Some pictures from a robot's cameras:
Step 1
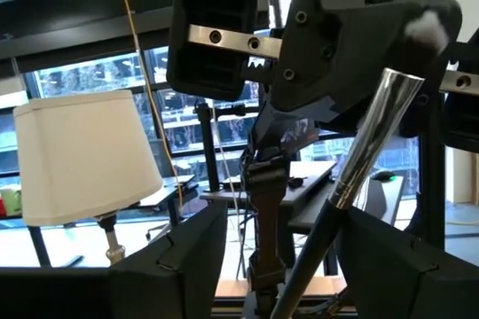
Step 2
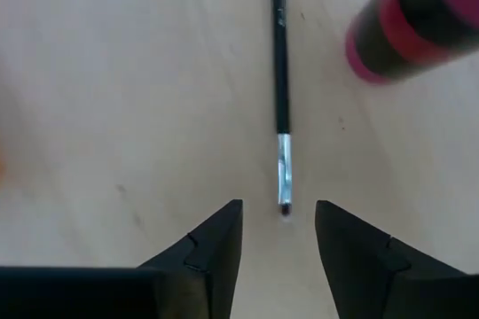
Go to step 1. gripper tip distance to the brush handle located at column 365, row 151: 2 inches
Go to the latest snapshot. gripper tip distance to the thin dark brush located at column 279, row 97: 2 inches
